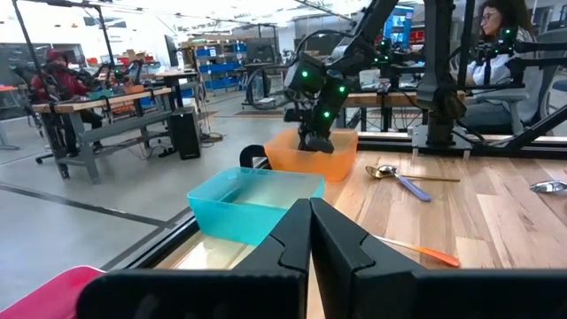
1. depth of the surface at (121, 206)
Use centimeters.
253.5 cm
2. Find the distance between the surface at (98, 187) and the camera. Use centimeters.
298.5 cm
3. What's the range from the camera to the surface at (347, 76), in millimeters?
577 mm
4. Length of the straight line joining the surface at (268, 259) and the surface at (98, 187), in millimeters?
3525 mm
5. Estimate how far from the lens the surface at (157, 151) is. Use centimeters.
400.7 cm
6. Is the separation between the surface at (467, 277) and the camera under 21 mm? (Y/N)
N
